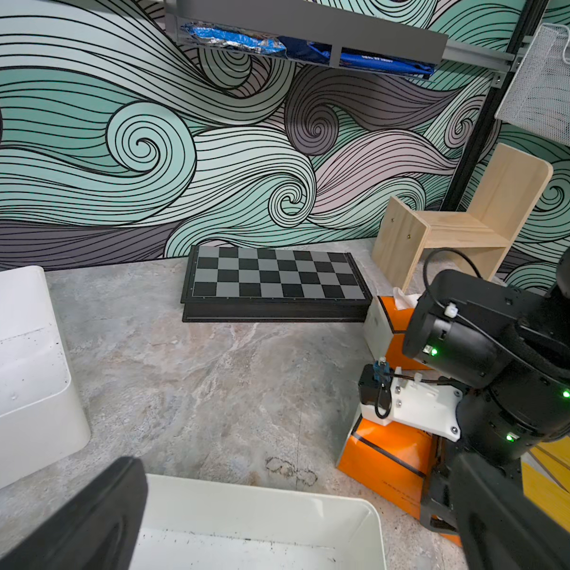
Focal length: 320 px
how far till the fingertips are even with the shallow white bin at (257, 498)
I need it in cm. A rough figure will do. Answer: About 9 centimetres
Find the gripper-frame vertical offset from the pointing axis to the shallow white bin. I need it in cm. A rough figure will do. Answer: 16 centimetres down
Would you say the shallow white bin is left or right of the gripper? Answer: Left
